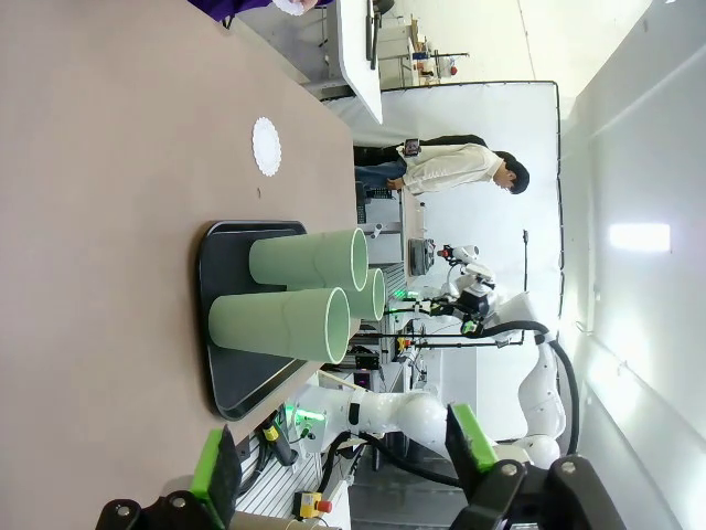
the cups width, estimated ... 73 mm
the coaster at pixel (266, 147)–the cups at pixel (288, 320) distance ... 350 mm
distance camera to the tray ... 540 mm
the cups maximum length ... 171 mm
